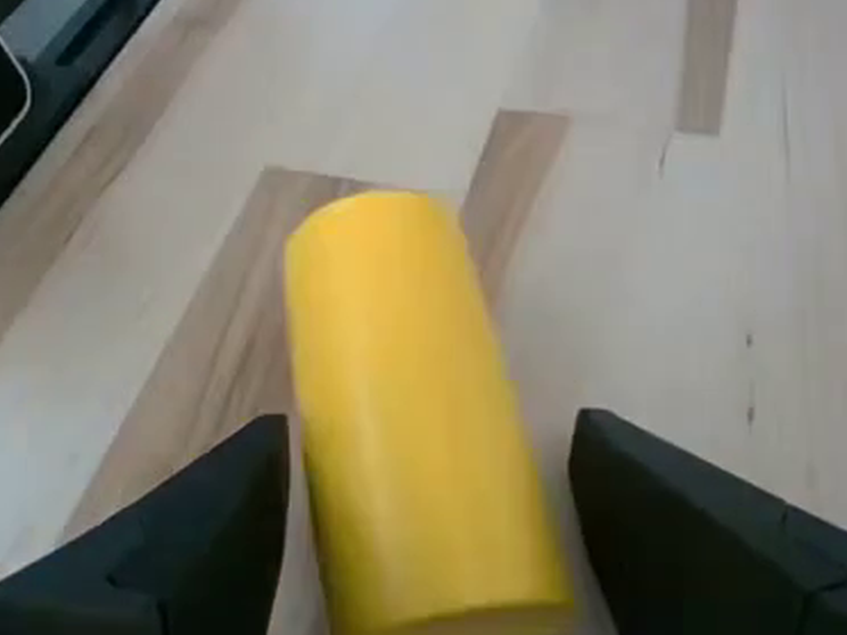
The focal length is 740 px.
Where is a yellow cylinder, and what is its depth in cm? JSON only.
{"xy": [442, 576], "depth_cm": 7.8}
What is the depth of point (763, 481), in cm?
10.0
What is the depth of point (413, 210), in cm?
10.6
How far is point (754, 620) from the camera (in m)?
0.064
